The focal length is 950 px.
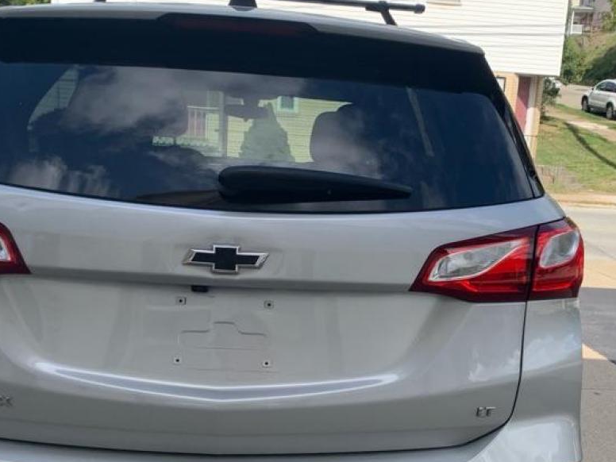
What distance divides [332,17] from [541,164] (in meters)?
24.8

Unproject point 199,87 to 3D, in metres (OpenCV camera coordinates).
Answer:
(-0.29, -0.38, 2.59)

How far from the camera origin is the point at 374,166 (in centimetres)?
254

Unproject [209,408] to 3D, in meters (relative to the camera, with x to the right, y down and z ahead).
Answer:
(-0.24, 0.44, 2.34)

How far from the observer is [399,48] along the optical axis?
2715 millimetres

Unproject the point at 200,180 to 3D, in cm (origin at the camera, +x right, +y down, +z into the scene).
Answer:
(-27, -12, 242)

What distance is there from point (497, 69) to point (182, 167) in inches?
1031

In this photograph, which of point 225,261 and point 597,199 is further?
point 597,199

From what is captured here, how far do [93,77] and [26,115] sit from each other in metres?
0.20

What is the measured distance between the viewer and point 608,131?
3631 cm

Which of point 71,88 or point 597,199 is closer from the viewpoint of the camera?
point 71,88

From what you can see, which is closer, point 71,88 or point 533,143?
point 71,88

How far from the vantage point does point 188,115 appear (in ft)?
8.41

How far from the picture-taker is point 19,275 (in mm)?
2358

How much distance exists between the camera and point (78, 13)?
2626 mm

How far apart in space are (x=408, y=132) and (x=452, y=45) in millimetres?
366

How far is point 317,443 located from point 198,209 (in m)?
0.66

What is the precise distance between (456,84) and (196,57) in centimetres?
74

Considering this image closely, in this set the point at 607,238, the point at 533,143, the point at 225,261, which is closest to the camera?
the point at 225,261

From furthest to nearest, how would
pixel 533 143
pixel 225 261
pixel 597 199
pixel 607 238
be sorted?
pixel 533 143 > pixel 597 199 > pixel 607 238 > pixel 225 261

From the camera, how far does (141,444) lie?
2.36 meters

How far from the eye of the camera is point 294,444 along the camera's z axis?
2388 mm

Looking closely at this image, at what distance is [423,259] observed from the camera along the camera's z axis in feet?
7.89
